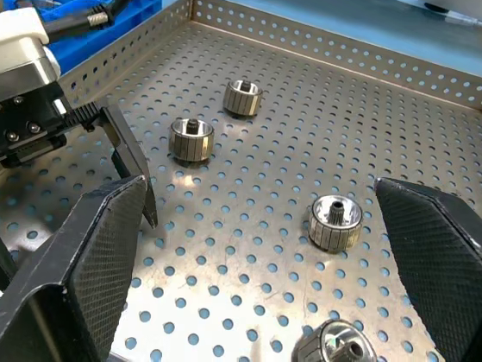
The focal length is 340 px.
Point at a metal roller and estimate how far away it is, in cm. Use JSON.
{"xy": [191, 135], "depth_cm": 26.1}
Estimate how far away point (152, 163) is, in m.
0.269
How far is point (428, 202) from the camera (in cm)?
7.8
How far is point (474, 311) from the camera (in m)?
0.062
